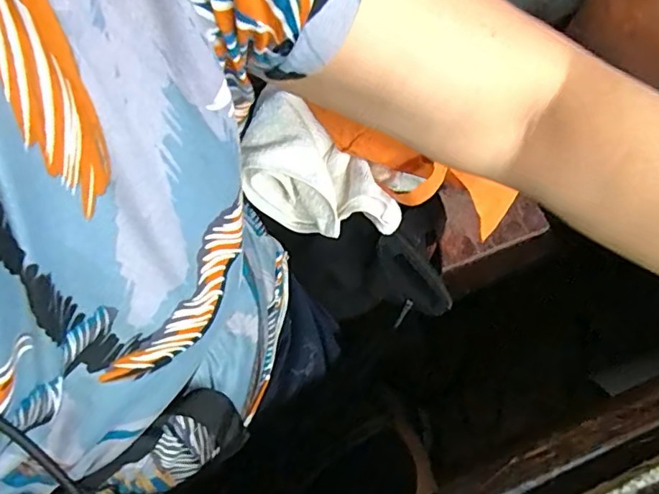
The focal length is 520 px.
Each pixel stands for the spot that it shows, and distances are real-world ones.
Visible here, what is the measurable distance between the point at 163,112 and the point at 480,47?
13.7 centimetres

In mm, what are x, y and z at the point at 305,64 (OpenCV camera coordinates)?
(-10, -76, 218)

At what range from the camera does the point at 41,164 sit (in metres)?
0.18

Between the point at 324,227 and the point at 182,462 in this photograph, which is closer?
the point at 182,462

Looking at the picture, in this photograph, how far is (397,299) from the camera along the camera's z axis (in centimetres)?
51.4

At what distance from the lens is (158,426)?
0.37m

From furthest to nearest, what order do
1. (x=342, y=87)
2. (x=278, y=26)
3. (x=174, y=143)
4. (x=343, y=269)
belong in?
1. (x=343, y=269)
2. (x=342, y=87)
3. (x=174, y=143)
4. (x=278, y=26)

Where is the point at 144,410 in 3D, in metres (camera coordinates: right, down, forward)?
(-0.111, 0.098, 0.313)

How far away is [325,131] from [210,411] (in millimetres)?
266

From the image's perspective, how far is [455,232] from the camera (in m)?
0.59

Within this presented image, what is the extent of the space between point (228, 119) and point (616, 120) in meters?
0.19

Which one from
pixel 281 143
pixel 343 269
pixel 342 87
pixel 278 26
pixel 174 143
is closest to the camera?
pixel 278 26

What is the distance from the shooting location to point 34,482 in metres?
0.31

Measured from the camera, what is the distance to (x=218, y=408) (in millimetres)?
376

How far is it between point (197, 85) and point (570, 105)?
18.9 centimetres

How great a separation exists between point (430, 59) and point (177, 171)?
0.12 m

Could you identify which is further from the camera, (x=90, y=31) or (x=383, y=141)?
(x=383, y=141)

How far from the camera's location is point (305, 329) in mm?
500

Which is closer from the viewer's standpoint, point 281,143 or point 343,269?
point 281,143

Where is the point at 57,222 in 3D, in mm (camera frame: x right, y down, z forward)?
(-105, -10, 202)

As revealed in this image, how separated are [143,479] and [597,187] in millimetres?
359

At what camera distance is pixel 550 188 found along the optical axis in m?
0.29

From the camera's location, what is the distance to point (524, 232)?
591 mm
